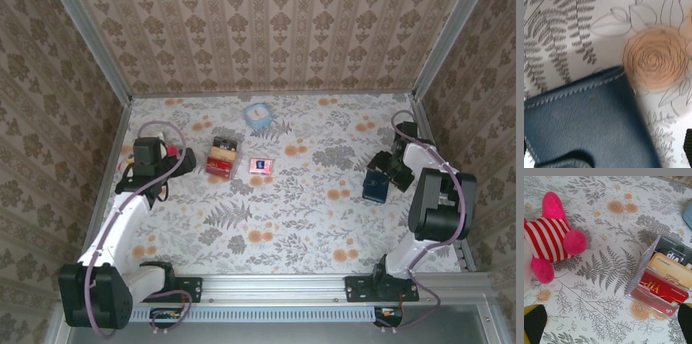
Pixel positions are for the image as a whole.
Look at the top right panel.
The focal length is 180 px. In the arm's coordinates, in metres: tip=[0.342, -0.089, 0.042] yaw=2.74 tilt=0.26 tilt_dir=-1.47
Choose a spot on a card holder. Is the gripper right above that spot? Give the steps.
Card holder: pixel (587, 124)
Going straight down, the gripper lands at: (608, 123)
Offset right in the picture ≈ -0.013 m
Offset up in the picture ≈ -0.001 m
Picture right, in the arm's axes = (cos(yaw), sin(yaw)) = (cos(2.74), sin(2.74)) = (-0.920, 0.391)
Picture up, in the arm's axes = (-sin(yaw), cos(yaw)) = (-0.391, -0.920)
Move = offset right * picture right + offset up * picture up = -0.013 * (-0.920, 0.391) + (-0.001) * (-0.391, -0.920) = (0.012, -0.004) m
New position = tip + move = (0.342, -0.089) + (0.012, -0.004) = (0.354, -0.093) m
Length of the move = sqrt(0.012^2 + (-0.004)^2) = 0.013 m
Lined up (within 0.02 m)? 0.013 < 0.02, so yes
